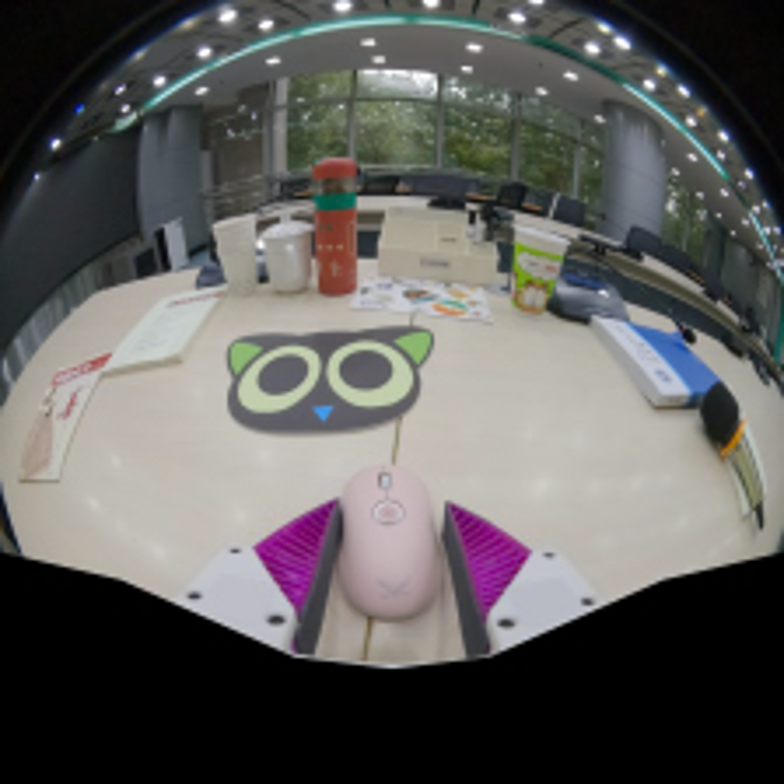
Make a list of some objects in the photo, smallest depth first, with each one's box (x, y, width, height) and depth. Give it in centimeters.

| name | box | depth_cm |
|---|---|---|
| cat face mouse pad | [228, 326, 206, 108] | 29.9 |
| red bottle | [312, 158, 45, 136] | 35.3 |
| white paper booklet | [105, 287, 119, 87] | 37.4 |
| white paper cup | [214, 214, 45, 84] | 40.4 |
| white paper cup | [262, 220, 53, 74] | 40.8 |
| colorful sticker sheet | [350, 276, 144, 46] | 46.4 |
| white cardboard box | [378, 206, 119, 81] | 53.8 |

